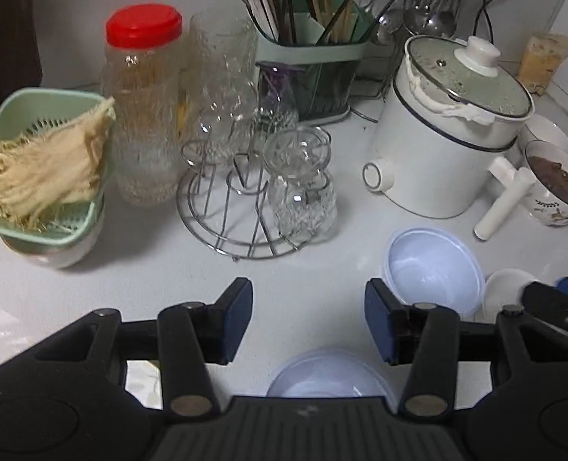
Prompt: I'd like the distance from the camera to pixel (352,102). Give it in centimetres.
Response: About 64.2 centimetres.

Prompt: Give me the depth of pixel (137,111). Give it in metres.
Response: About 0.343 metres.

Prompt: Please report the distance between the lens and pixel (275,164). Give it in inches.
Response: About 13.8 inches.

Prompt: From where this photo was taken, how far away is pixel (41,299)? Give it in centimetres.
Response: About 34.9 centimetres.

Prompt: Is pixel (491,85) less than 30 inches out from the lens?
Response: Yes.

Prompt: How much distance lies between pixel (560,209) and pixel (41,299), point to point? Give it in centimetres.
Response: About 66.2 centimetres.

